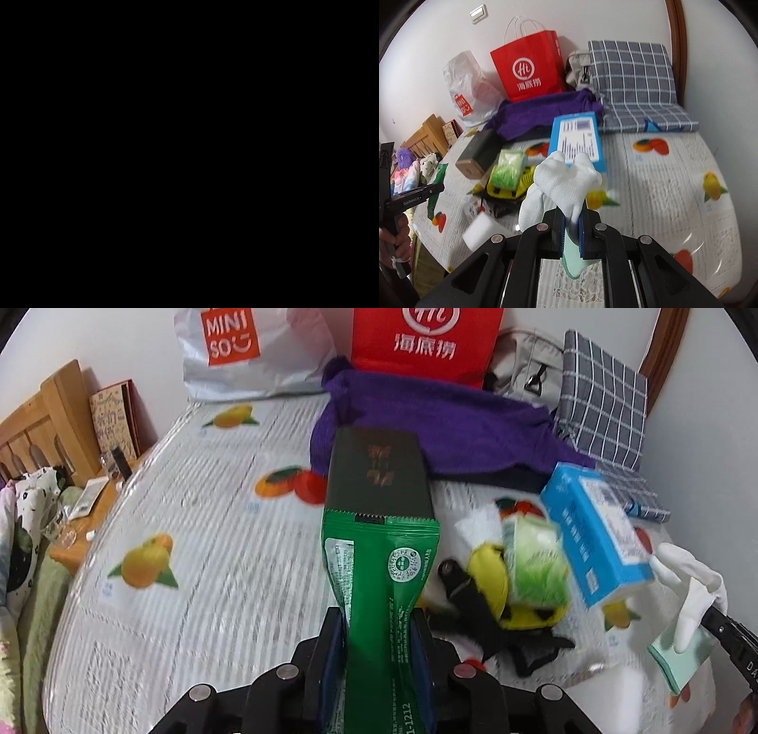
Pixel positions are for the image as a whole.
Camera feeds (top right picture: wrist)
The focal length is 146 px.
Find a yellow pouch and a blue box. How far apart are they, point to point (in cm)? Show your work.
Yellow pouch: pixel (504, 192), depth ≈ 25.1 cm
Blue box: pixel (578, 140), depth ≈ 24.2 cm
Gap in the image plane ≈ 16.6 cm
Depth gap = 25.1 − 24.2 = 0.9 cm
Distance = √(gap in the image plane² + depth gap²) = √(16.6² + 0.9²) = 16.6 cm
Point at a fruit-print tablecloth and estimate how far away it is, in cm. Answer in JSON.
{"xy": [663, 179], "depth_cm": 22.2}
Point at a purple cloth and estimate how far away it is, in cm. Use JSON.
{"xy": [540, 111], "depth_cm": 47.3}
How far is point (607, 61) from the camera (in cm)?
33.7
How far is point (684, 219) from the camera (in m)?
0.164
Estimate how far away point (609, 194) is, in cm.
22.8
